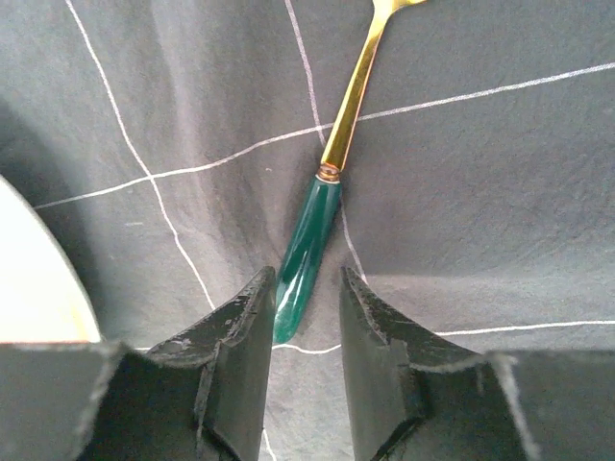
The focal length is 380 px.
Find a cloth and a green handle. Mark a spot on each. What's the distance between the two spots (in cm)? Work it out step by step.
Cloth: pixel (163, 124), depth ≈ 14.8 cm
Green handle: pixel (298, 274), depth ≈ 15.3 cm
Difference in the image plane ≈ 8.0 cm
Depth difference = 15.3 - 14.8 = 0.5 cm
Distance = √(difference in the image plane² + depth difference²) = √(8.0² + 0.5²) = 8.0 cm
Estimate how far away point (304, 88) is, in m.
0.13
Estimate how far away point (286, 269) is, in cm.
15.5
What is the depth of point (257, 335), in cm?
8.9
